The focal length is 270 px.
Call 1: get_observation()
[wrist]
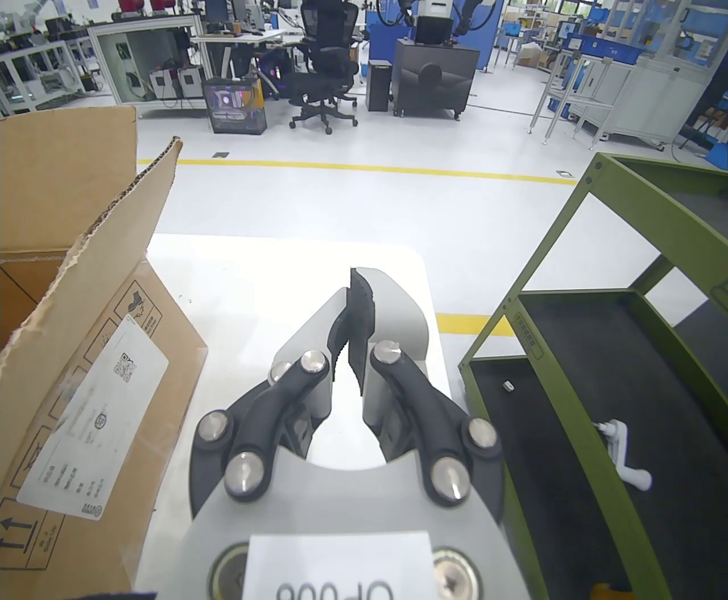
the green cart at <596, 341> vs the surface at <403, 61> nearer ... green cart at <596, 341>
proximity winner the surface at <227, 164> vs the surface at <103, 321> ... surface at <103, 321>
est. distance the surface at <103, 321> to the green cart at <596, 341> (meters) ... 0.84
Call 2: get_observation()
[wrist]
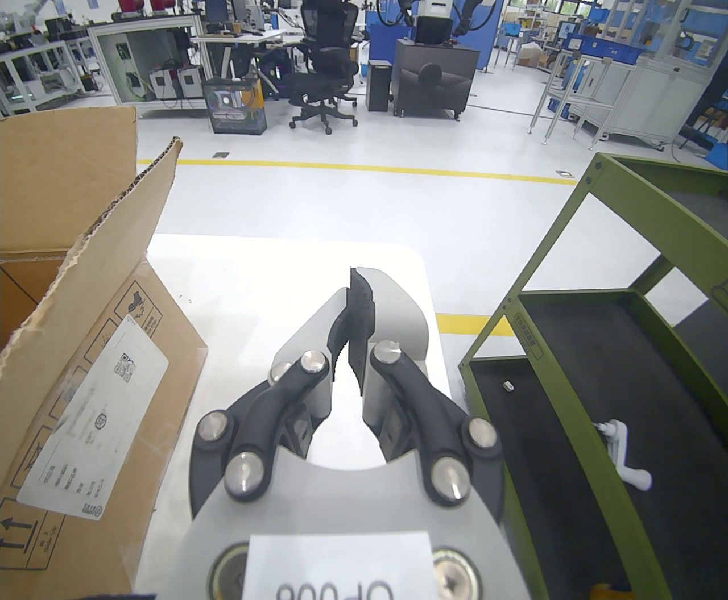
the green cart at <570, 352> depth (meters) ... 0.56
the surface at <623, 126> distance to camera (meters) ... 2.76
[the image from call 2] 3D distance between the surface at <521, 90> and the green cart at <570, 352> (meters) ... 5.49
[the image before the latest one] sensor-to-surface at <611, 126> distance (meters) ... 2.74
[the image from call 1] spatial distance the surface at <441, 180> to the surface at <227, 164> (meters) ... 1.64
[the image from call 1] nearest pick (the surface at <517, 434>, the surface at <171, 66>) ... surface at <517, 434>
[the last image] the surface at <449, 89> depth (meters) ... 2.82
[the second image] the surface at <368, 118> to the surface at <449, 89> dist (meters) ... 0.93
